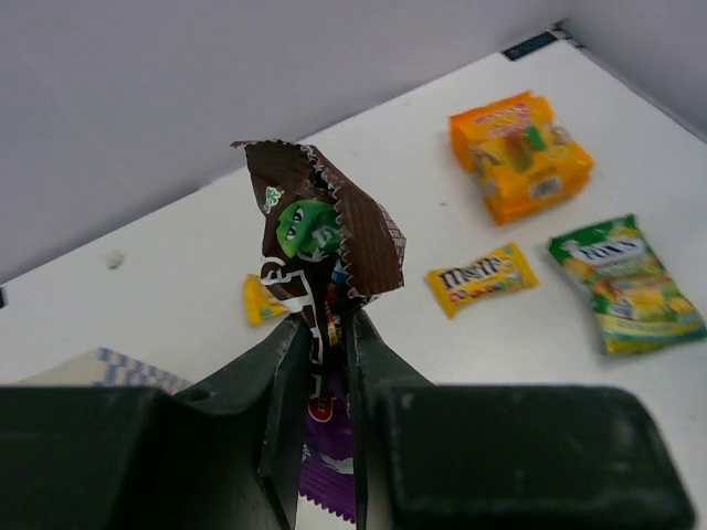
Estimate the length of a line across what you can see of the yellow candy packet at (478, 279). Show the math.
Actual span ≈ 12.6 cm
Edge pixels: (435, 296), (526, 262)
Apparent span = √((526 − 435)² + (296 − 262)²) = 97 px
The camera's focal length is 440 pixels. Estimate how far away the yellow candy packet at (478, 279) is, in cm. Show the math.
Depth = focal length × actual span ÷ apparent span = 440 × 12.6 ÷ 97 = 57.2 cm
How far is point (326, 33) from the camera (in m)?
0.56
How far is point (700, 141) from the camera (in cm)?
63.5
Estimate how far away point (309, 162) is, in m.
0.12
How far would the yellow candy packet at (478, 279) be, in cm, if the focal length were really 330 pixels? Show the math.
Depth = focal length × actual span ÷ apparent span = 330 × 12.6 ÷ 97 = 42.9 cm
